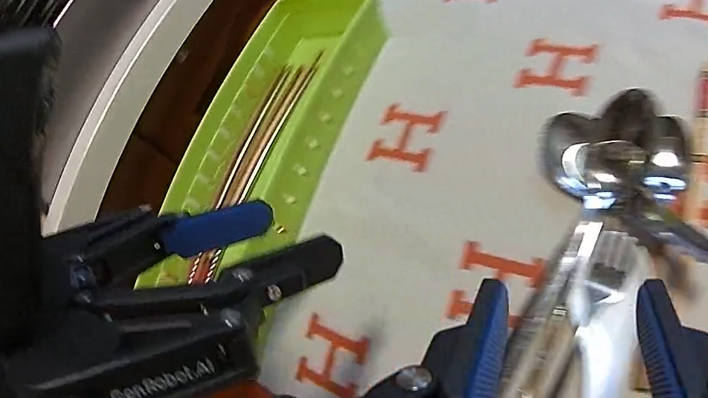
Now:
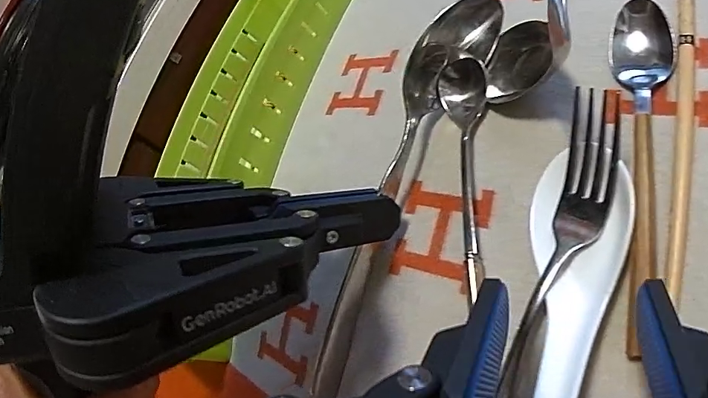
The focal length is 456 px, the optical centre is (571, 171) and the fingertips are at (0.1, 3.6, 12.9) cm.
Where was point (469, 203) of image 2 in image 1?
[521, 267]
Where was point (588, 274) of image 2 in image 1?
[614, 328]
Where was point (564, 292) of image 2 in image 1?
[595, 338]
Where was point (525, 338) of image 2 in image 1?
[564, 375]
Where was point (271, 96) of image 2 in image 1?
[314, 129]
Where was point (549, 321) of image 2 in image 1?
[584, 362]
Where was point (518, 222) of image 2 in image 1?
[560, 284]
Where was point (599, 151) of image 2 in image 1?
[625, 238]
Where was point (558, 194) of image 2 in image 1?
[590, 264]
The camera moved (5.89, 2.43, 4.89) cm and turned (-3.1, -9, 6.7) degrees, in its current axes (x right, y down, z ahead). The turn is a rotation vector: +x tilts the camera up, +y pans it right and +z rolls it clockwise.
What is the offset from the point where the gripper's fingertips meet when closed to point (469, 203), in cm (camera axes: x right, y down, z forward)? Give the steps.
In image 1: (521, 267)
Lens distortion: small
With the camera's turn undone = (521, 267) rotated by (3.1, 9, -6.7) degrees = (603, 242)
Shift in x = 603 - 469 = 134 px
Pixels from centre = 603 - 571 = 32 px
Depth = (focal length × move right - pixels from centre × move ahead) / shift = (456 × 5.89 - 32 × 4.89) / 134 = (2685.84 - 156.48) / 134 = 2529.36 / 134 = 18.9 cm
Right of the camera = (x - centre x) × depth / focal length = (469 - 571) × 18.9 / 456 = -4.2 cm
Down from the camera = (y - centre y) × depth / focal length = (203 - 171) × 18.9 / 456 = 1.3 cm
From the fingertips = (right, down, depth) - fingertips = (-4.2, 1.3, 18.9) - (0.1, 3.6, 12.9) = (-4.3, -2.3, 6.0) cm
Between the fingers? no
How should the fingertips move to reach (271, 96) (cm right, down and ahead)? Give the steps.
In image 1: (314, 129)
Lens distortion: too large to triangulate
Depth by eye ≈ 23.7 cm
Right of the camera ≈ -18.7 cm
Down from the camera ≈ -4.7 cm
From the fingertips = (right, down, depth) - fingertips = (-18.7, -4.7, 23.7) - (0.1, 3.6, 12.9) = (-18.8, -8.3, 10.8) cm
Between the fingers? no
